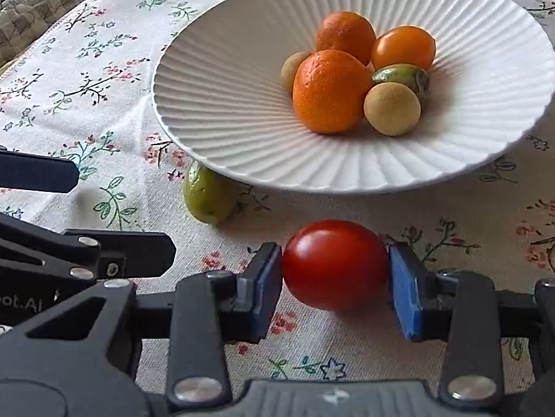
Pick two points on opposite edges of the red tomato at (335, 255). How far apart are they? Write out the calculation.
Actual size: about 2.9 cm
Edges: (335, 219), (335, 312)
Size in the image = 312 - 219 = 93 px
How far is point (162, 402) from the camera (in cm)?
5.3
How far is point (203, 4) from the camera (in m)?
0.388
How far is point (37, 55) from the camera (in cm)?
35.5
